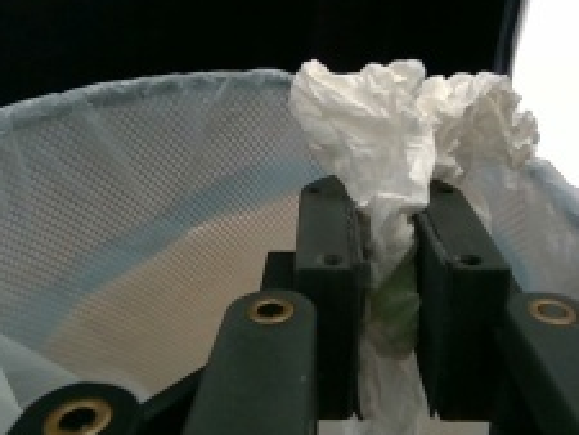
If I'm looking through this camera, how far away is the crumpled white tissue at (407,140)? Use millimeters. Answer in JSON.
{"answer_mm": 101}
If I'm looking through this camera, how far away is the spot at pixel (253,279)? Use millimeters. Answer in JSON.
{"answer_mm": 324}
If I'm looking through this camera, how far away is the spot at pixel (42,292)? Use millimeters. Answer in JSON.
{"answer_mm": 266}
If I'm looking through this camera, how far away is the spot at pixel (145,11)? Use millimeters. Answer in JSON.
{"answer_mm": 1239}
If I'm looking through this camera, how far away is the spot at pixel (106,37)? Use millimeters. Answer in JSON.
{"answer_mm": 1224}
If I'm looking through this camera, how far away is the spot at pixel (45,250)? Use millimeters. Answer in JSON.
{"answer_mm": 260}
